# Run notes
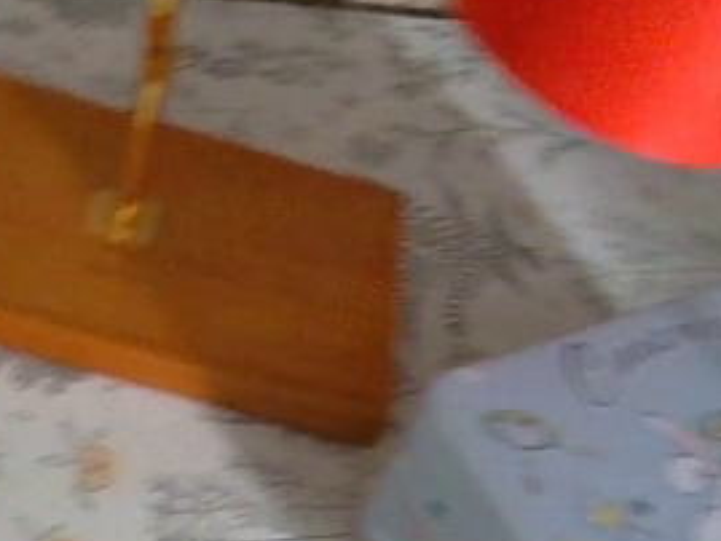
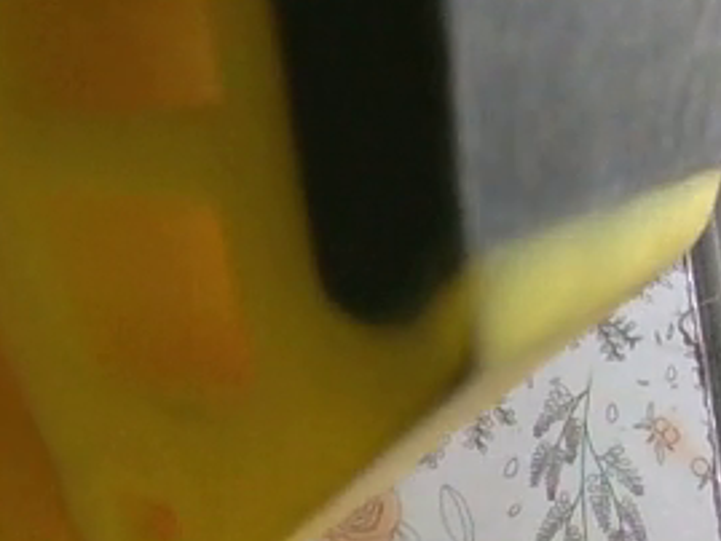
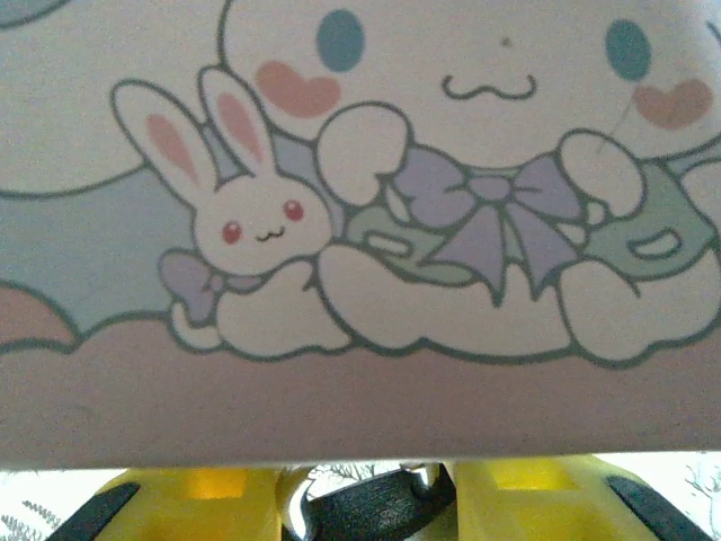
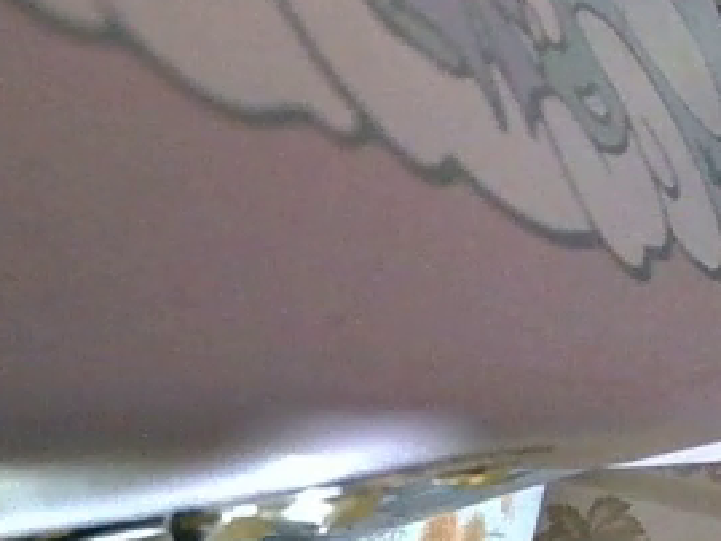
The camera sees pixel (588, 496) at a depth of 0.590 m.
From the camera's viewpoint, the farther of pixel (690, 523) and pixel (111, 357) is pixel (690, 523).
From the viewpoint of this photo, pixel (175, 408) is 0.047 m away.
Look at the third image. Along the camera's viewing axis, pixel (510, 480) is 0.063 m out.
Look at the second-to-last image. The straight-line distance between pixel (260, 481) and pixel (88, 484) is 0.078 m.
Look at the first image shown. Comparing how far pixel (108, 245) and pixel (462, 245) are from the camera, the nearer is pixel (108, 245).
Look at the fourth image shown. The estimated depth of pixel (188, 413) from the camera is 0.048 m.
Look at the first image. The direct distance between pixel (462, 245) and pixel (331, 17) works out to 0.162 m.
